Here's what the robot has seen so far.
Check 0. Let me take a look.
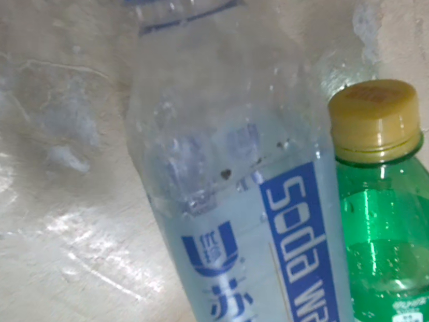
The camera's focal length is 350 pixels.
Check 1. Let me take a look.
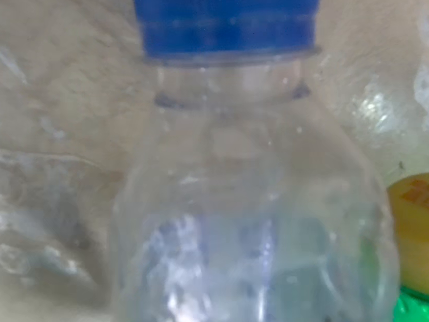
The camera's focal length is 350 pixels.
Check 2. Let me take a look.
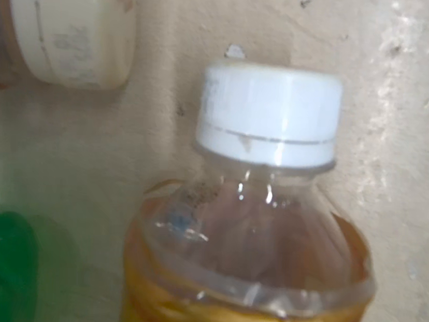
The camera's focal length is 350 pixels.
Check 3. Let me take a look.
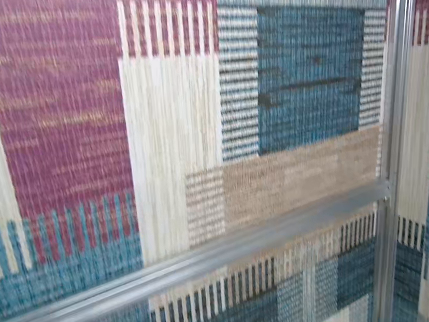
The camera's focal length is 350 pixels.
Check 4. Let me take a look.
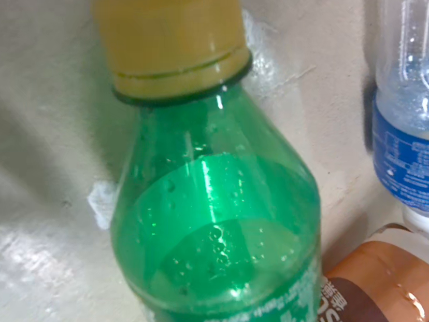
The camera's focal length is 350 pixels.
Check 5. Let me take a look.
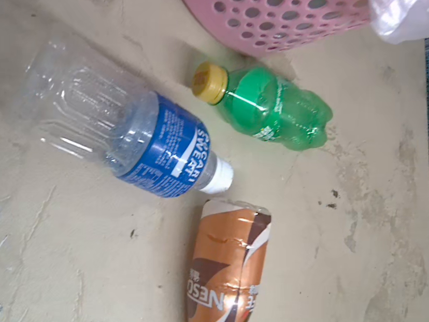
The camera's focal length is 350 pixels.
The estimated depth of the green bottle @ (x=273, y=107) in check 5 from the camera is 31 cm.
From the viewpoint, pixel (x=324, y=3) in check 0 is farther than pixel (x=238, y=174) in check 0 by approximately 5 cm.
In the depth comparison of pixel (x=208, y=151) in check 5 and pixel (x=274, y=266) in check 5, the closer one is pixel (x=208, y=151) in check 5.
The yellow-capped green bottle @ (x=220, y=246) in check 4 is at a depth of 8 cm.
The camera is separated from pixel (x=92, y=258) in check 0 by 14 cm.
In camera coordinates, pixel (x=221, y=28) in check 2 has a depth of 10 cm.
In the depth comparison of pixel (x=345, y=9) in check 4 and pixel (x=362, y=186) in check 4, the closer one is pixel (x=345, y=9) in check 4.
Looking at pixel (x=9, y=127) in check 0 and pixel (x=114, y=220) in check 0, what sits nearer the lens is pixel (x=9, y=127) in check 0.
